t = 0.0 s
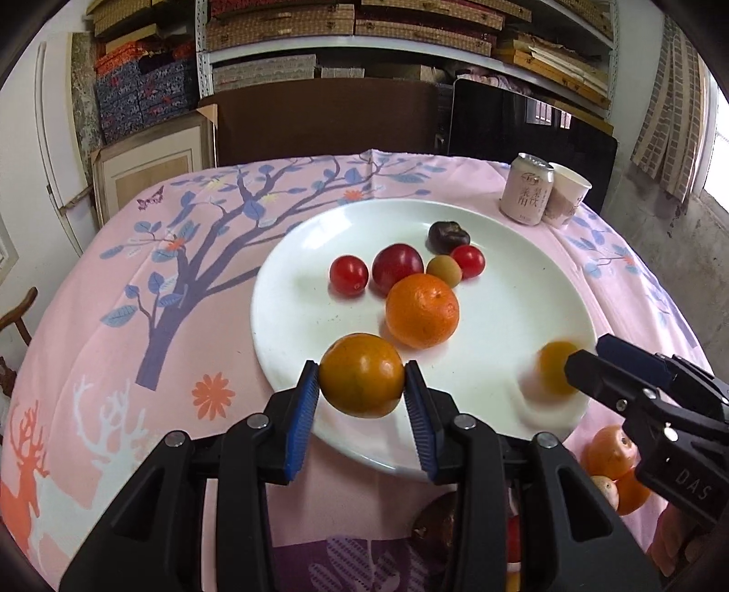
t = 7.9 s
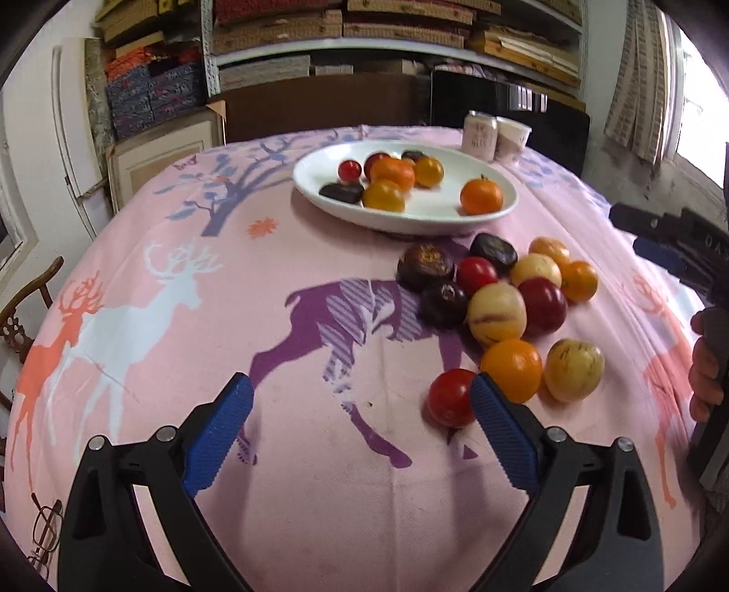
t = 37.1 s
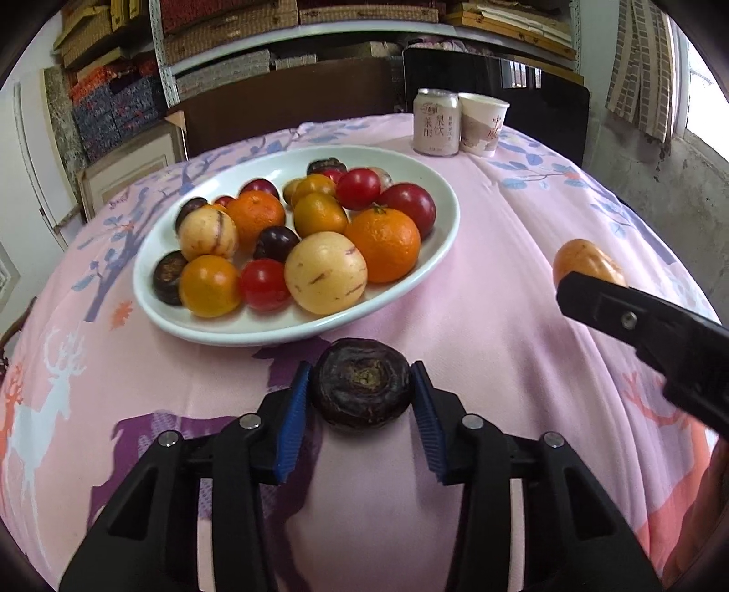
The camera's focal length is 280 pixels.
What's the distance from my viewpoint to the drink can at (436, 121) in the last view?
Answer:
~29.0 centimetres.
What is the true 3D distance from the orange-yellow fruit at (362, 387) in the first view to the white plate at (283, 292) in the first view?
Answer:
~11.0 centimetres.
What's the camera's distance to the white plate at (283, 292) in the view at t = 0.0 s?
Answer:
~18.9 centimetres.
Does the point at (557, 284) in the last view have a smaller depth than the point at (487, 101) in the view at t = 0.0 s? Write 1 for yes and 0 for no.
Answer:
1
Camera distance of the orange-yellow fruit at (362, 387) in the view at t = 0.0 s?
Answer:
~10.1 centimetres.
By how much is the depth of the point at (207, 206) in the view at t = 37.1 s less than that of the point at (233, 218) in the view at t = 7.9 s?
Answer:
12.8 centimetres.
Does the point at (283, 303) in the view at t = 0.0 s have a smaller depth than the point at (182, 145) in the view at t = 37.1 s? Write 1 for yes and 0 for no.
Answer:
1
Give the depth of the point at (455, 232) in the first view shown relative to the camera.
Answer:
~24.4 centimetres.
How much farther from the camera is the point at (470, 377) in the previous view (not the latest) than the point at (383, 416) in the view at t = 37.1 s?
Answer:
2.2 centimetres.
